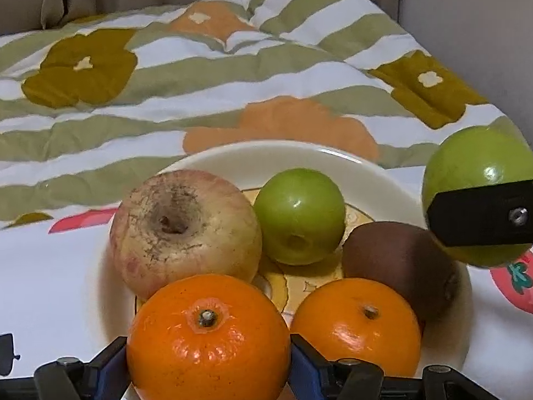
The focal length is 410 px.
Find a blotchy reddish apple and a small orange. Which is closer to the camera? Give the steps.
Blotchy reddish apple: at (186, 223), depth ≈ 18.2 cm
Small orange: at (207, 345), depth ≈ 12.1 cm
Depths: 12.1 < 18.2
Closer to the camera: small orange
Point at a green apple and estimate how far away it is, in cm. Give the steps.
Pixel: (298, 208)
Edges: (291, 169), (312, 263)
Size in the image = √((312 − 291)² + (263 − 169)²) = 96 px
Physical size ≈ 5.1 cm
Distance from the camera = focal length × physical size / size in the image = 410 × 5.1 / 96 = 21.8 cm
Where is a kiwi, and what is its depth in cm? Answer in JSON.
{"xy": [400, 255], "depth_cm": 18.7}
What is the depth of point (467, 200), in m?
0.10
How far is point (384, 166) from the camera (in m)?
0.55
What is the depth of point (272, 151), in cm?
26.1
